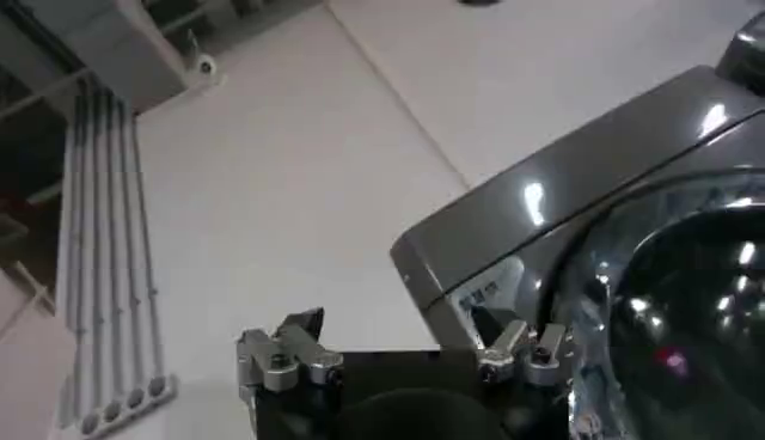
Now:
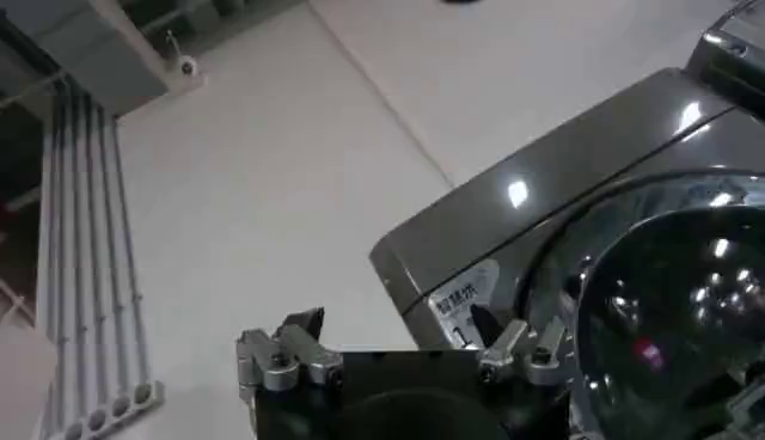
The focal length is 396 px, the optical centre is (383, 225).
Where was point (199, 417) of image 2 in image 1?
[212, 411]
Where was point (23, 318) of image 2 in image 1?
[45, 308]
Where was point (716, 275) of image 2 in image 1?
[744, 278]
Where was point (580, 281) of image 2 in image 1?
[603, 286]
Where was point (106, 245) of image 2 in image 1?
[124, 239]
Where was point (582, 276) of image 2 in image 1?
[604, 281]
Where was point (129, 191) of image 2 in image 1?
[147, 187]
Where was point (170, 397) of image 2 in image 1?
[184, 390]
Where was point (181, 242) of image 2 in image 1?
[197, 237]
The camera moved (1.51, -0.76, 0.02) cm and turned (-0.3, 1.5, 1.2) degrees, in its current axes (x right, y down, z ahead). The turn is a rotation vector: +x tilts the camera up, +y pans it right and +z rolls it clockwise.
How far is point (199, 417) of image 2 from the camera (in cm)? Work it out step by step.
Same point in image 1: (212, 411)
Lens distortion: small
Corrected for the turn = (212, 411) rotated by (0.3, -1.5, -1.2) degrees = (204, 414)
Disparity in x = 204 − 199 = 5 px, too small to triangulate
Depth ≈ 106.9 cm
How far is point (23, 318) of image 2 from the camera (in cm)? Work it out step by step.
Same point in image 1: (45, 308)
Lens distortion: small
Corrected for the turn = (45, 308) rotated by (0.3, -1.5, -1.2) degrees = (29, 315)
Disparity in x = 29 − 23 = 6 px, too small to triangulate
Depth ≈ 95.8 cm
